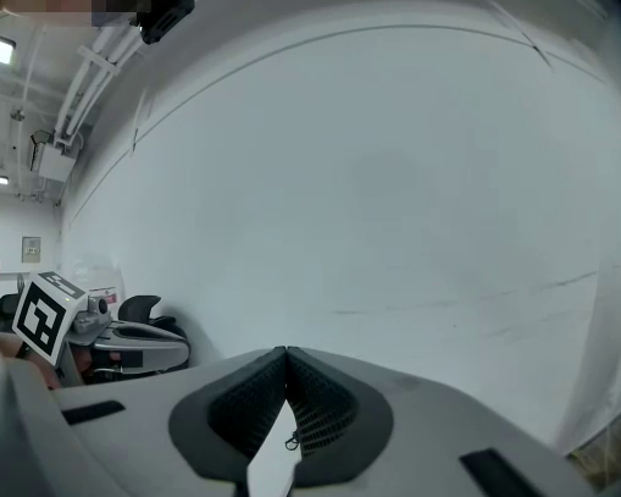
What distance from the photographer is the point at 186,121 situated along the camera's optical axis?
2.099ft

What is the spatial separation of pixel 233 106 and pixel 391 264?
767 millimetres

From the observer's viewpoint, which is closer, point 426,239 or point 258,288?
point 426,239

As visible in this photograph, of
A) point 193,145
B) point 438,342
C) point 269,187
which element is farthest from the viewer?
point 193,145

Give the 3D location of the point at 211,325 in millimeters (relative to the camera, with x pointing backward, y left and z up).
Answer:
(-548, 340, -267)

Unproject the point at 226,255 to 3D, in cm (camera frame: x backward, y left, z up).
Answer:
(-54.4, 26.6, -2.1)

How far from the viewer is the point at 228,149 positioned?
566 millimetres

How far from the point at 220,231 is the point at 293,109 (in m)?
0.462

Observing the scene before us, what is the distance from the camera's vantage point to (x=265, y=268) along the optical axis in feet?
1.682

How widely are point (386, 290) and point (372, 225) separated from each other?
0.532ft

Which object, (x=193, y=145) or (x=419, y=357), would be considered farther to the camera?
(x=193, y=145)

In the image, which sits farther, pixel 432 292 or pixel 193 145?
pixel 193 145

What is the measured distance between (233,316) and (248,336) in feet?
0.258

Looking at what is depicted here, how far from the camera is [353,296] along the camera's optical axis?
0.455 m

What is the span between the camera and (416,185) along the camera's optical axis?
1.416ft

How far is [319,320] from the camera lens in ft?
1.549

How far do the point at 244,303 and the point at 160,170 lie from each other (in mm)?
740

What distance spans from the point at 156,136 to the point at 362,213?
1079 millimetres

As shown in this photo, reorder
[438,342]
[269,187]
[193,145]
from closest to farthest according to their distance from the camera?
[438,342]
[269,187]
[193,145]

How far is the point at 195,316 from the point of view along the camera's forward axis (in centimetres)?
56.5

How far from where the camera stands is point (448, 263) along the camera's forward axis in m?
0.404

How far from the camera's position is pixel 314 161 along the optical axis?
0.496 metres

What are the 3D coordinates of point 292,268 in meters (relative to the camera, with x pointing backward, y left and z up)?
(-0.496, 0.049, -0.053)
